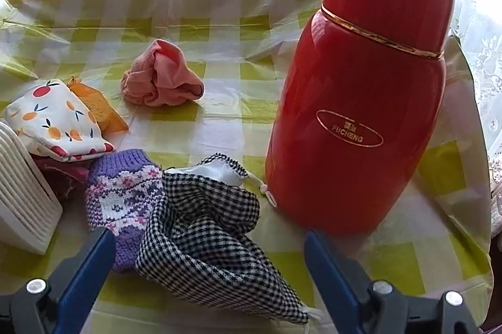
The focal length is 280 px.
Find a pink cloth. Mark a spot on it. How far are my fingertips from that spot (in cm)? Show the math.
Where the fingertips would meet: pixel (212, 229), depth ≈ 12.9 cm
Pink cloth: pixel (161, 81), depth ≈ 31.9 cm
Ahead = object depth − fingertip depth = 31.9 − 12.9 = 19.0 cm
Right of the fingertips ≈ -6.0 cm
Down from the fingertips ≈ -12.2 cm
Straight-line distance = √(ahead² + right² + down²) = √(19.0² + (-6.0)² + (-12.2)²) = 23.4 cm
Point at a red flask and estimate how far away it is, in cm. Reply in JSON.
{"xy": [364, 90], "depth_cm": 14.0}
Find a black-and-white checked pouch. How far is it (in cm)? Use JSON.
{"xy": [206, 233], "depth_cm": 15.4}
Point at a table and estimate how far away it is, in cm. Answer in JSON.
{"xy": [377, 269], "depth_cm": 19.2}
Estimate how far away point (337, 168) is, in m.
0.171
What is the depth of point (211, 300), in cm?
14.8
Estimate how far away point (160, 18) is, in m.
0.485
